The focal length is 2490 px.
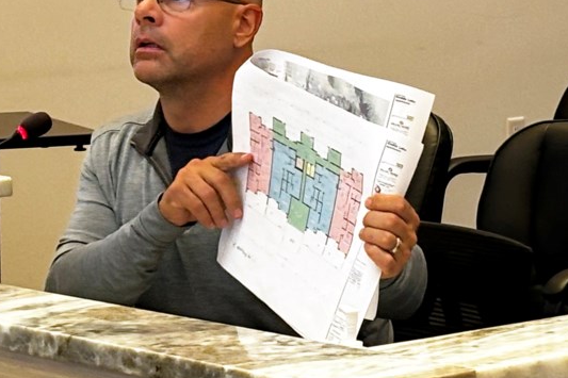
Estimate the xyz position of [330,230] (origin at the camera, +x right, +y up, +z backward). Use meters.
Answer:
(0.05, -0.04, -2.67)

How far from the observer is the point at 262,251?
287 centimetres

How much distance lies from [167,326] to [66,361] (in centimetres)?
11

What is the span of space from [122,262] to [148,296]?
0.84ft

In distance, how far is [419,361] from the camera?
2164 millimetres

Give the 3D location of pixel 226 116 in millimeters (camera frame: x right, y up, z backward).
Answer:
(-83, 105, -3602)

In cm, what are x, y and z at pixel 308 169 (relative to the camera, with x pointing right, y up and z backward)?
(3, 2, -272)

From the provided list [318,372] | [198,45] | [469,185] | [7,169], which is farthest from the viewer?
[469,185]

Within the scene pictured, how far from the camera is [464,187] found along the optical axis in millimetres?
10349

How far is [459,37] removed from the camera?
33.0 feet

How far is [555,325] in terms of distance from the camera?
8.04 ft

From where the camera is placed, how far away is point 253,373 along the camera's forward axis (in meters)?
2.09

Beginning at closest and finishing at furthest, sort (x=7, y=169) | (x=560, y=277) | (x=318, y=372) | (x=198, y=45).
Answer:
1. (x=318, y=372)
2. (x=198, y=45)
3. (x=560, y=277)
4. (x=7, y=169)

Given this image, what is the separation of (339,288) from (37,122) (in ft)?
3.09

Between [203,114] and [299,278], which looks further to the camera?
[203,114]

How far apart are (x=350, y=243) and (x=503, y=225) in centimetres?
283

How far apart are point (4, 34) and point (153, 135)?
173 inches

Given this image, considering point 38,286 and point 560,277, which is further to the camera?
point 38,286

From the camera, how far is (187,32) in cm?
348

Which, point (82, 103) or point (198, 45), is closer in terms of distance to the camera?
point (198, 45)

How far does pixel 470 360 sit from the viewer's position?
2.18 metres

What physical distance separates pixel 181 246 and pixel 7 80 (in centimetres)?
458

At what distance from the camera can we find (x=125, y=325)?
2.42 meters
